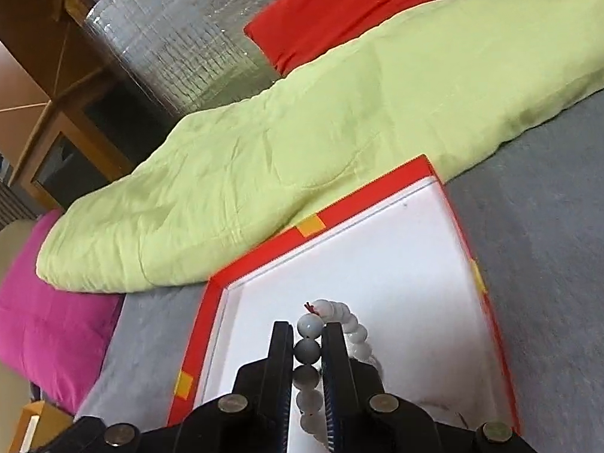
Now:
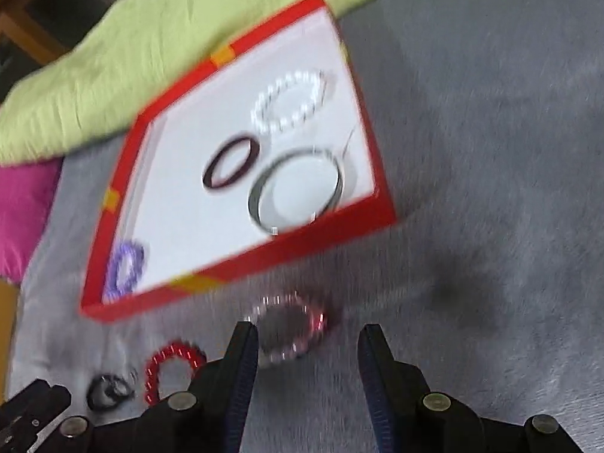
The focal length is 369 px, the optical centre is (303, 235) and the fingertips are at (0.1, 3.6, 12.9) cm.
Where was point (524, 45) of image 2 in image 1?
out of view
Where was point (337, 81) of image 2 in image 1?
[459, 290]
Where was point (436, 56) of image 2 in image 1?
[573, 266]
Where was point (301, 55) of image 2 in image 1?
[406, 235]
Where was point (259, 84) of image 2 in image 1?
[354, 263]
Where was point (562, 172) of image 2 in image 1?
out of view
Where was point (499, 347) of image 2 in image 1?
out of view
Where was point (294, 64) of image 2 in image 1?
[398, 246]
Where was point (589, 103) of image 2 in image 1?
out of view
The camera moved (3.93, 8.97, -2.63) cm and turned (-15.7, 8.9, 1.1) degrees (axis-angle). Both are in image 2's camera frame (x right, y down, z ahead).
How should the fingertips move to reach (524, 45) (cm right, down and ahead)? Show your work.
In image 1: out of view, so can't triangulate
Estimated depth ≈ 19.1 cm
Right of the camera ≈ 15.0 cm
Down from the camera ≈ -12.9 cm
Offset = (right, down, depth) - fingertips = (15.0, -12.9, 19.1) - (0.1, 3.6, 12.9) = (14.9, -16.5, 6.2) cm
Is that point where the fingertips would close? no
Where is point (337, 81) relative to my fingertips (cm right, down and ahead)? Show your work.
In image 1: (459, 290)
Lens distortion: too large to triangulate
Estimated depth ≈ 25.7 cm
Right of the camera ≈ 2.6 cm
Down from the camera ≈ -11.5 cm
Offset = (right, down, depth) - fingertips = (2.6, -11.5, 25.7) - (0.1, 3.6, 12.9) = (2.5, -15.1, 12.8) cm
Is that point where the fingertips would close? no
